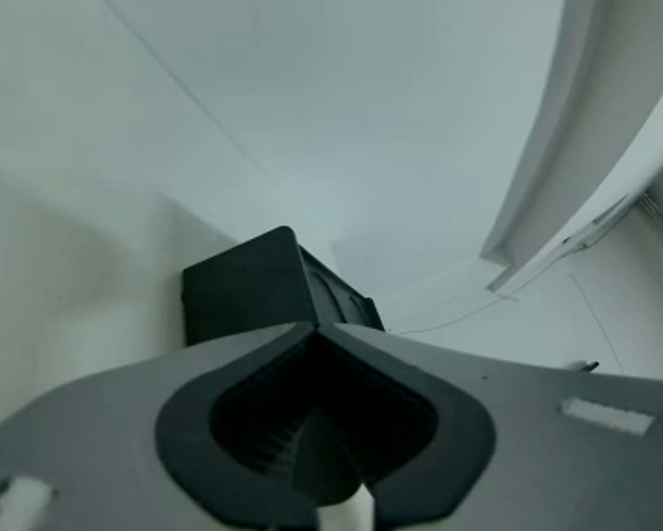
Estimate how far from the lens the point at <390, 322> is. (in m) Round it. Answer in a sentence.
The point at <390, 322> sits 1.97 m from the camera.
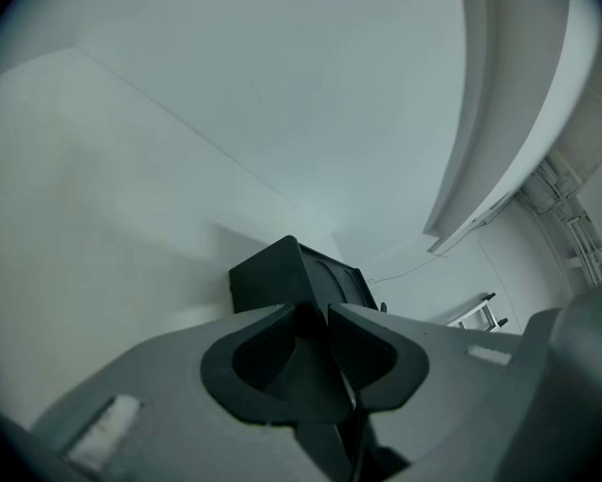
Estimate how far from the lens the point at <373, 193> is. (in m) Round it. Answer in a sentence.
The point at <373, 193> sits 0.47 m from the camera.
